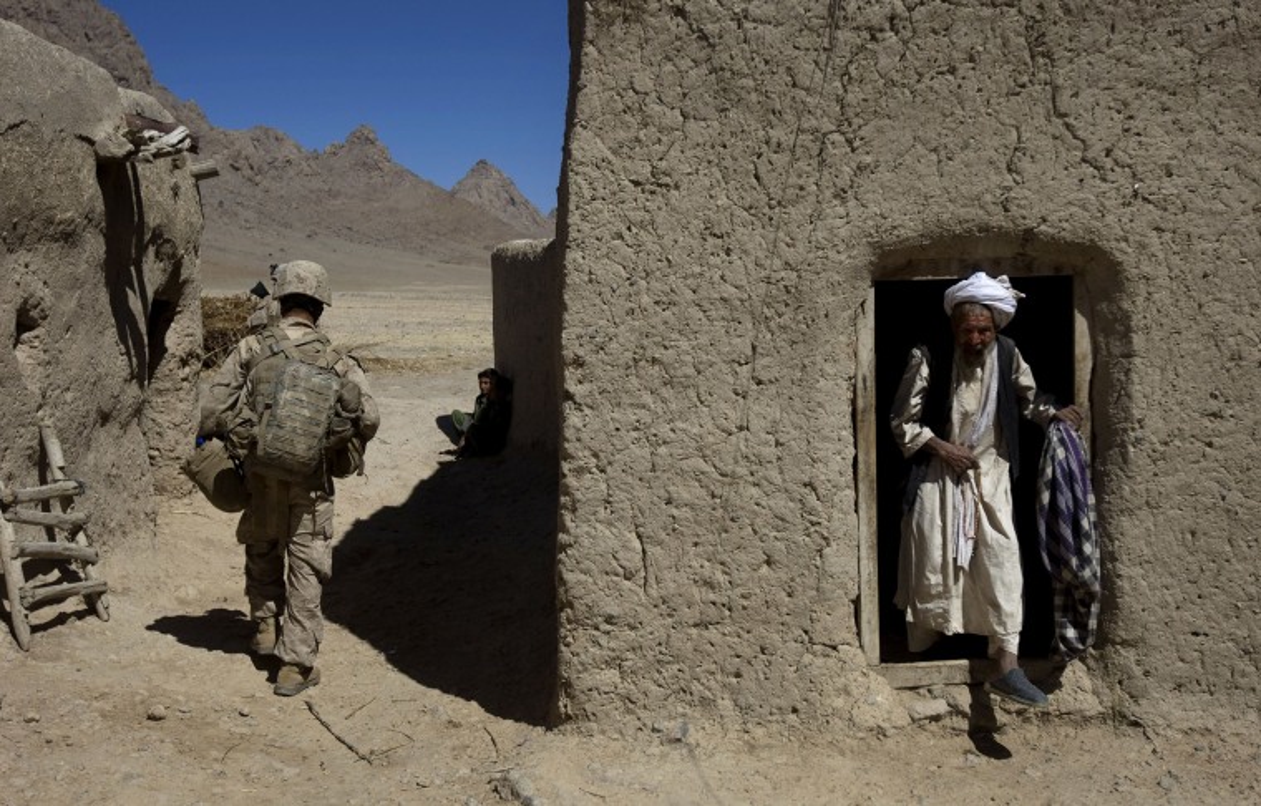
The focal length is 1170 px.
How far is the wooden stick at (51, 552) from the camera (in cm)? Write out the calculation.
Opposite edges: (17, 547), (97, 555)
Actual size ≈ 33.0 cm
Size in pixels = √((97 − 17)² + (555 − 547)²) = 80 px
Distance = focal length × actual size / size in pixels = 1170 × 33.0 / 80 = 482.6 cm
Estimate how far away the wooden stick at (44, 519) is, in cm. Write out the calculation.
Opposite edges: (4, 516), (86, 521)
Actual size ≈ 34.0 cm
Size in pixels = √((86 − 4)² + (521 − 516)²) = 82 px
Distance = focal length × actual size / size in pixels = 1170 × 34.0 / 82 = 485.1 cm
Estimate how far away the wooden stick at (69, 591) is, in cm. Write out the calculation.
Opposite edges: (22, 602), (106, 583)
Actual size ≈ 34.8 cm
Size in pixels = √((106 − 22)² + (602 − 583)²) = 86 px
Distance = focal length × actual size / size in pixels = 1170 × 34.8 / 86 = 473.4 cm
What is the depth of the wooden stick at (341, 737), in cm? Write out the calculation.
Opposite edges: (305, 703), (370, 764)
Actual size ≈ 32.8 cm
Size in pixels = √((370 − 305)² + (764 − 703)²) = 89 px
Distance = focal length × actual size / size in pixels = 1170 × 32.8 / 89 = 431.2 cm
